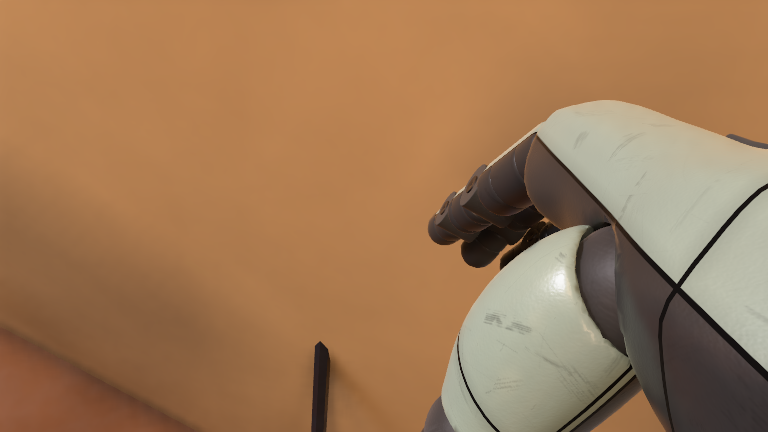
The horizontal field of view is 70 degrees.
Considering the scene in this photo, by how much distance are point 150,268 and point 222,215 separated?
0.165 m

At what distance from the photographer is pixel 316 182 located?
0.411 metres

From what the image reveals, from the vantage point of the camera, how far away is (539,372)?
3.45 inches

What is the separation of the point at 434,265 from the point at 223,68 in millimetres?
213

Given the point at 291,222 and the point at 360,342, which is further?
the point at 360,342

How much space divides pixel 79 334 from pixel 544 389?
0.863 m

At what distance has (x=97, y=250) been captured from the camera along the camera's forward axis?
59.8 centimetres

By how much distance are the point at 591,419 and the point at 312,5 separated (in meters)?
0.278

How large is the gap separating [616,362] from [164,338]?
715 millimetres

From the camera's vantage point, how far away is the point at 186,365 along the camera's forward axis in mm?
747

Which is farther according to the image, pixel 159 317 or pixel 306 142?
pixel 159 317

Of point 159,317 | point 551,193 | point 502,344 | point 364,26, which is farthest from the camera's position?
point 159,317

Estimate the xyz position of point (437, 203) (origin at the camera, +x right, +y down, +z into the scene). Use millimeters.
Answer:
(38, -9, 386)

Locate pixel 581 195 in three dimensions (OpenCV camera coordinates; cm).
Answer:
(3.6, -0.4, 9.9)

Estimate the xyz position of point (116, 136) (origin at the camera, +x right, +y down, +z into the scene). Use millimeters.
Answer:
(-220, -65, 449)

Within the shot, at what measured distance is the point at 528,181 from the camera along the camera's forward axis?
124 mm

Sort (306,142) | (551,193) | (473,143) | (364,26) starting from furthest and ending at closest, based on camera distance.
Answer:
(306,142)
(473,143)
(364,26)
(551,193)

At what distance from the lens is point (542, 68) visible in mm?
292

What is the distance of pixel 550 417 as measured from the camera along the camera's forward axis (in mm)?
90

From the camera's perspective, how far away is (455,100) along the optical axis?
323 millimetres

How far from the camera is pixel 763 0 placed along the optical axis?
0.239 meters

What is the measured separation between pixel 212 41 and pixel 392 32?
12.3cm

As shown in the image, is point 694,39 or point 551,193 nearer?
point 551,193
